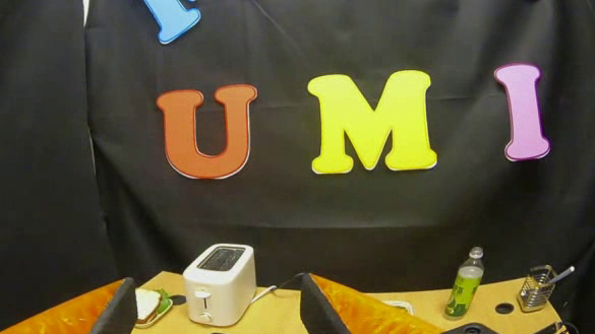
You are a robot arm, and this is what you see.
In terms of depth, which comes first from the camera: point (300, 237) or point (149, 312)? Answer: point (149, 312)
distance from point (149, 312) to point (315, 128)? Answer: 0.66 meters
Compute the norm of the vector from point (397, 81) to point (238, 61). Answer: 0.44 meters
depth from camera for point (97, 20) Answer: 0.86 meters
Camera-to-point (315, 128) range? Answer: 0.86 meters
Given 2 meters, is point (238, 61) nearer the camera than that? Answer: yes
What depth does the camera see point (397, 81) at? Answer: 0.81 meters
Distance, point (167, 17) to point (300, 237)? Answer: 0.85 meters
